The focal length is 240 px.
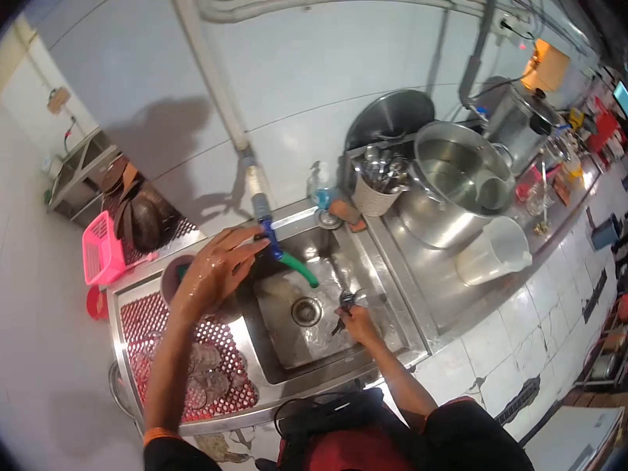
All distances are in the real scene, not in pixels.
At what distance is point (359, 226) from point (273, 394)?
562mm

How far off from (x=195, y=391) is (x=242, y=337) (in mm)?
244

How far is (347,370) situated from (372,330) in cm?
18.8

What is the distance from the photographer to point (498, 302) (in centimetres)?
60.8

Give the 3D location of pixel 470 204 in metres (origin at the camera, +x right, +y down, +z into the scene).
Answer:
(0.518, -0.104, 0.675)

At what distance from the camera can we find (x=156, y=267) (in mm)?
728

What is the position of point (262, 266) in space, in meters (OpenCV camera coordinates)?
(-0.221, 0.132, 1.010)

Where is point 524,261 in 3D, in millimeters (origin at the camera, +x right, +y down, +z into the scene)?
(549, 63, 448)

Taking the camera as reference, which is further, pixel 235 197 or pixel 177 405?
pixel 235 197

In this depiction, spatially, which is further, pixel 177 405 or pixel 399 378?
pixel 399 378

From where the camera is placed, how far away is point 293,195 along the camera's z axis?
0.766 m

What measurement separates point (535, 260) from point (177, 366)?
1.104 m

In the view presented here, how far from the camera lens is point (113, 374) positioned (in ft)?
3.783

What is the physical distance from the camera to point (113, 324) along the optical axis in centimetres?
62.4

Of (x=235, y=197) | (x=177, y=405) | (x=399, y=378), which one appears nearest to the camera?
(x=177, y=405)

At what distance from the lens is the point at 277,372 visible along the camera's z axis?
2.713 feet

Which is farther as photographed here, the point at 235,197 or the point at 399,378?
the point at 235,197

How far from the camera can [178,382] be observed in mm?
263

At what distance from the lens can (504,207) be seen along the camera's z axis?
1.725 feet

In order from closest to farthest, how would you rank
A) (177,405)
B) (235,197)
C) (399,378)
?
(177,405), (399,378), (235,197)

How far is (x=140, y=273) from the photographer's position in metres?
0.716

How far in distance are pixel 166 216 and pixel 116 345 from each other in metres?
0.526

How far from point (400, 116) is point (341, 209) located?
345 mm
